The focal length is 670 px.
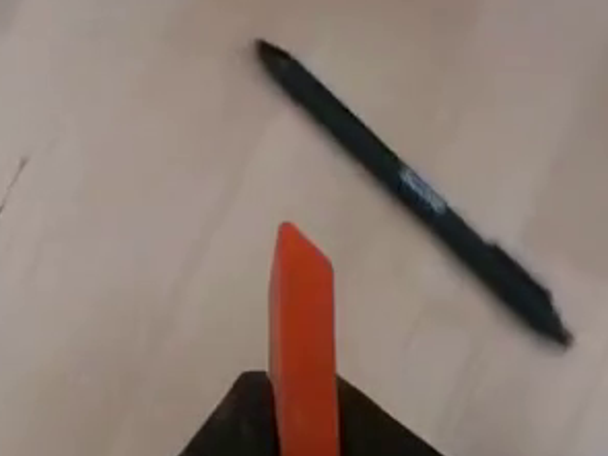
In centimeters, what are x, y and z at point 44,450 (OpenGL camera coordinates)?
(-8.1, -6.9, -19.4)

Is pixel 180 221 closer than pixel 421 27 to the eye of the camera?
Yes

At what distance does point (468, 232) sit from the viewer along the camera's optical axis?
0.235 metres

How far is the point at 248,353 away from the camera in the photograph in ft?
0.710

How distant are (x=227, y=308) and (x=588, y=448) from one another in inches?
5.30

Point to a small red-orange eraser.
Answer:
[301,322]

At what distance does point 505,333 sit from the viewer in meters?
0.240

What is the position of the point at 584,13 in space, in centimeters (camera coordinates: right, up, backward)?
(10.1, 7.8, -27.0)

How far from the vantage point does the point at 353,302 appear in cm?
22.8

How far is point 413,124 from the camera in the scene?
24.5 centimetres

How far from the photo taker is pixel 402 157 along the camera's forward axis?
24.2 cm

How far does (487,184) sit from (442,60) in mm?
47

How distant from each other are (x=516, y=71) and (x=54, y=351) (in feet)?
0.622

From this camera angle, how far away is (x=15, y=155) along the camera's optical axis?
0.209m

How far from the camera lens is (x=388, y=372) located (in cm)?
22.7

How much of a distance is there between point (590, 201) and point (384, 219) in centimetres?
7.7

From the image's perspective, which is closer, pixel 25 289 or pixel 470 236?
pixel 25 289

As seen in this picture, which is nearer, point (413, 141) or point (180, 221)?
point (180, 221)
